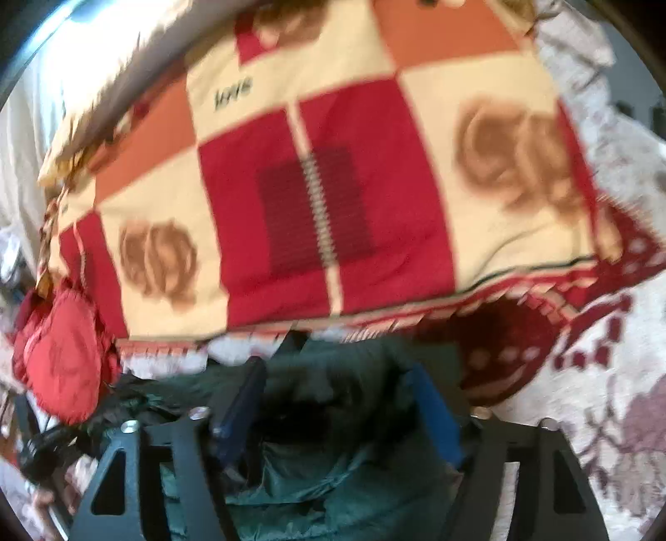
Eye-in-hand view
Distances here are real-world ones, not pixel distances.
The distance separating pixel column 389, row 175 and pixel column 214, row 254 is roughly 23.2 cm.
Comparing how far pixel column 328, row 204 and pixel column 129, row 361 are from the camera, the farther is pixel column 129, row 361.
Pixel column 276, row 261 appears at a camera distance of 28.9 cm.
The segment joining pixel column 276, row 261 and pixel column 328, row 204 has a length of 8.8 cm.
